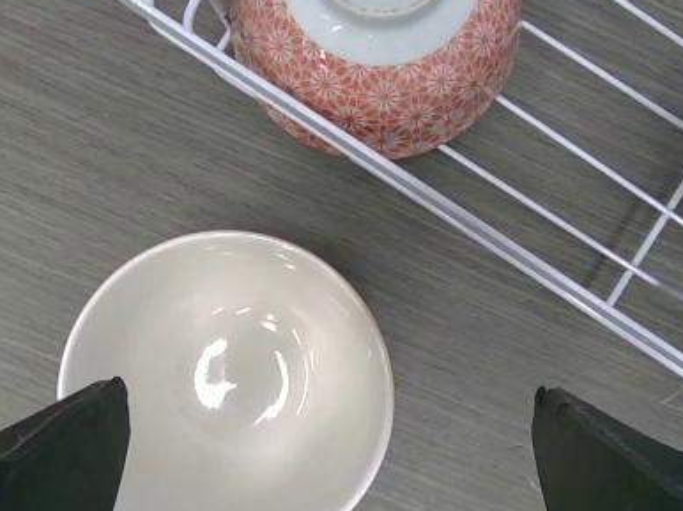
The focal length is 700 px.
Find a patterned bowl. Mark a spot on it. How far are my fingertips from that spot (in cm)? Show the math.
Where the fingertips would meet: pixel (327, 401), depth ≈ 14.9 cm
Patterned bowl: pixel (376, 4), depth ≈ 22.6 cm
Ahead = object depth − fingertip depth = 22.6 − 14.9 = 7.7 cm
Right of the fingertips ≈ 1.4 cm
Down from the fingertips ≈ -12.0 cm
Total distance = √(ahead² + right² + down²) = √(7.7² + 1.4² + (-12.0)²) = 14.3 cm
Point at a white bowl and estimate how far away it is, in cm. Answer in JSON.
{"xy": [250, 354], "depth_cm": 29.4}
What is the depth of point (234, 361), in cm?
29.4
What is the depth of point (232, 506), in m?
0.262
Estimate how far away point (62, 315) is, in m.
0.301
